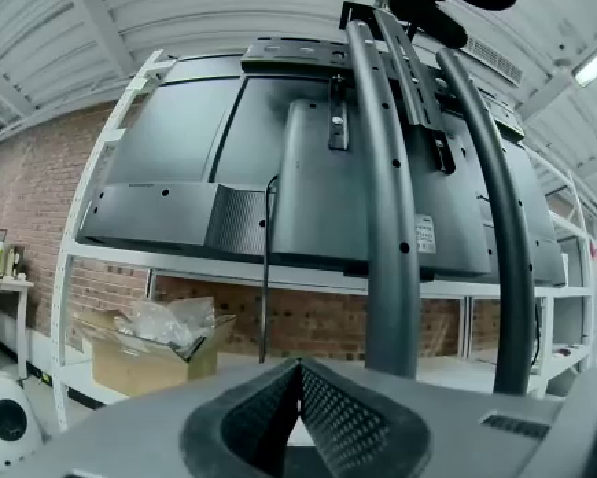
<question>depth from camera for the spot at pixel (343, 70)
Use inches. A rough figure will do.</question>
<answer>13 inches</answer>
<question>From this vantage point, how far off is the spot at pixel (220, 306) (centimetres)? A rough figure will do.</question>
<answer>107 centimetres</answer>
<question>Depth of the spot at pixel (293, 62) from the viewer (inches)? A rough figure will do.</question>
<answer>13 inches</answer>
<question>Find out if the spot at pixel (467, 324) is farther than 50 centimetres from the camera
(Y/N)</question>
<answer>Y</answer>
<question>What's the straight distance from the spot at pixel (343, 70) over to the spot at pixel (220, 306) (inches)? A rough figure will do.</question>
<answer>45 inches</answer>
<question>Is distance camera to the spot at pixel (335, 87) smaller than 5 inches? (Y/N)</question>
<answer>N</answer>
